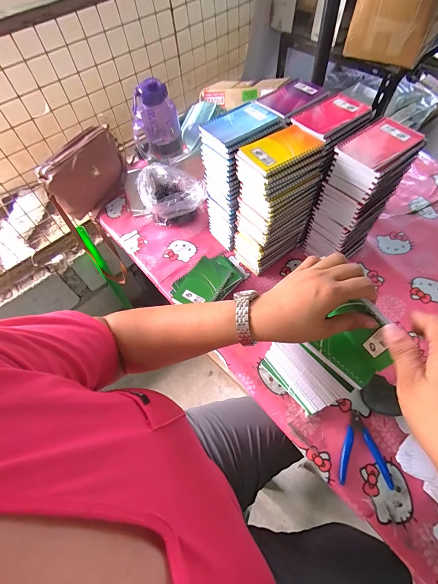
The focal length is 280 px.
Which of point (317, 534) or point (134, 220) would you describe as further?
point (134, 220)

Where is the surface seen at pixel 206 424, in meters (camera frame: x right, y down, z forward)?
(-0.023, 0.254, 0.535)

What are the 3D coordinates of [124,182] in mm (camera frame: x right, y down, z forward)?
(-288, -334, 845)

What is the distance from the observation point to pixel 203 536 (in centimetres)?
23.1

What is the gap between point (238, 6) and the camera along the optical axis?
91.7 centimetres

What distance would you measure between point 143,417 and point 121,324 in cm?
12.3

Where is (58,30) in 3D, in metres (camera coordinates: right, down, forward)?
(-0.349, -0.571, 0.607)

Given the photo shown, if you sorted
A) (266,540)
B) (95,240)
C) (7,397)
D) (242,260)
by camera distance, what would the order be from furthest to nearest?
(95,240) > (242,260) > (266,540) > (7,397)

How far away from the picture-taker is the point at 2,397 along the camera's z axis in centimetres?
20.0

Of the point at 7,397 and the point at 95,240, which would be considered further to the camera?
the point at 95,240

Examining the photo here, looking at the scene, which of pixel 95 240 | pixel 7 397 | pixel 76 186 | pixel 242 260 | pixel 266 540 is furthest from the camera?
pixel 95 240

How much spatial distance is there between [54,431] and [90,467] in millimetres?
38

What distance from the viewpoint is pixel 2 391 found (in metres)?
0.203

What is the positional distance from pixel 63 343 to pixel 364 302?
1.034ft

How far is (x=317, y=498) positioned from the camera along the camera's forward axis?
102.2cm

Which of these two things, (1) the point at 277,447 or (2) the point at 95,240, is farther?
(2) the point at 95,240

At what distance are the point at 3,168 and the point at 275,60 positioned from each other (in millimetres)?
1043

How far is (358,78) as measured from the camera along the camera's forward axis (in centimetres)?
132.6

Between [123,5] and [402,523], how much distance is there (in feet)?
4.031

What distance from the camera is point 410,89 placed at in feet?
3.775

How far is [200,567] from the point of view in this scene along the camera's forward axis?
0.691ft

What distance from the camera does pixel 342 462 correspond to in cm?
47.7

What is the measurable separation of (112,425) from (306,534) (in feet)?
1.652
